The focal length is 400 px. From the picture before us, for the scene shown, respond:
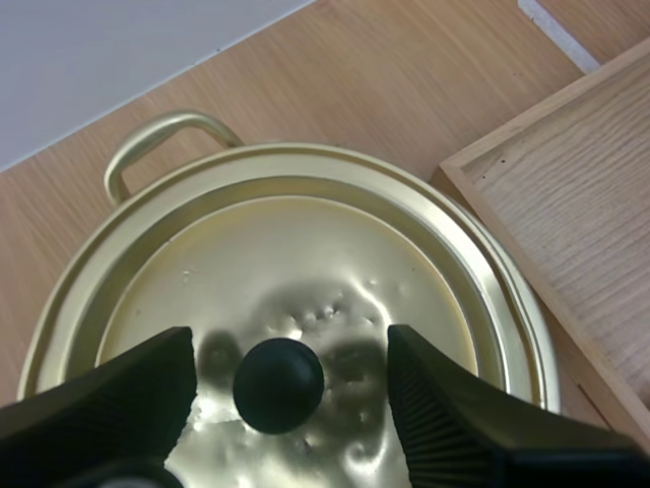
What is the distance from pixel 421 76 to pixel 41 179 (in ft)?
0.789

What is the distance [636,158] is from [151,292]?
25.6cm

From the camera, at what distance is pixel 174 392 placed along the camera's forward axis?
0.365 ft

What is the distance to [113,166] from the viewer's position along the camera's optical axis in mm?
140

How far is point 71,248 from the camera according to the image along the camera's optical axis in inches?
8.80

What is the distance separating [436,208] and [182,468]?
0.123 metres

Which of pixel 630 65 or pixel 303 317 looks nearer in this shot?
pixel 303 317

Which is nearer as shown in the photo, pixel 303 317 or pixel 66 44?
pixel 303 317

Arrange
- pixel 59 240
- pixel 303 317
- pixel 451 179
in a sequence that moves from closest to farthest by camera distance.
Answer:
pixel 303 317 < pixel 451 179 < pixel 59 240

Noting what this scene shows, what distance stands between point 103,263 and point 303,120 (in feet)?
0.479

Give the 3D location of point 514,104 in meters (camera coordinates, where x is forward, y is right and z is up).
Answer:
(0.240, 0.111, 0.085)

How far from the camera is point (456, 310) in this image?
0.466ft

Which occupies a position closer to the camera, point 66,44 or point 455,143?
point 455,143

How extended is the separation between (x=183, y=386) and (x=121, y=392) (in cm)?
3.2

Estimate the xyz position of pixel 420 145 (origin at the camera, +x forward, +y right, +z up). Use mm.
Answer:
(235, 53, 58)

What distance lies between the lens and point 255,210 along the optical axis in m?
0.149

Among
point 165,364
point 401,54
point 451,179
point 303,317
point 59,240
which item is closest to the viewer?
point 165,364

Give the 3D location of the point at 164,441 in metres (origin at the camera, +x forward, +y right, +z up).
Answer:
(0.105, -0.045, -0.053)

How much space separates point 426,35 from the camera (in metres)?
0.254

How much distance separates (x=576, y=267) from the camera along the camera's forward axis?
205 millimetres

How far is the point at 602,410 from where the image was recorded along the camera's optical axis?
19.2 cm

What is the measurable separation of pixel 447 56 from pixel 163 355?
0.784ft

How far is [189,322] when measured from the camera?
139 mm
